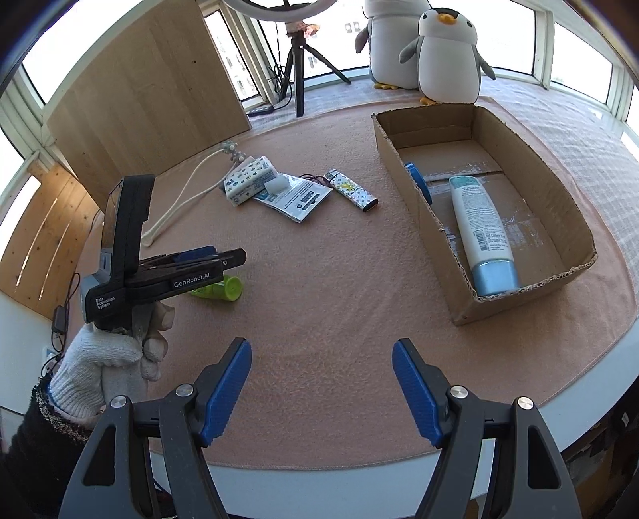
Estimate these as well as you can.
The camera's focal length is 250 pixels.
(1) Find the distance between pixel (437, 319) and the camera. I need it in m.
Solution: The z-distance from the camera to pixel (437, 319) is 0.198 metres.
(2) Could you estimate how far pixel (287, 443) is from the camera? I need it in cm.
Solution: In camera coordinates, pixel (287, 443) has a depth of 18.0 centimetres.
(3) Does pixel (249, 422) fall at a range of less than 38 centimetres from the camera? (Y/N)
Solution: Y
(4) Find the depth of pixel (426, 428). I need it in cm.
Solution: From the lens, pixel (426, 428) is about 6.7 centimetres away.
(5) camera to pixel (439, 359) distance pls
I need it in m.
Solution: From the viewpoint of this photo, pixel (439, 359) is 0.182 metres away.
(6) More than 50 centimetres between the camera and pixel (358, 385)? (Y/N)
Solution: N
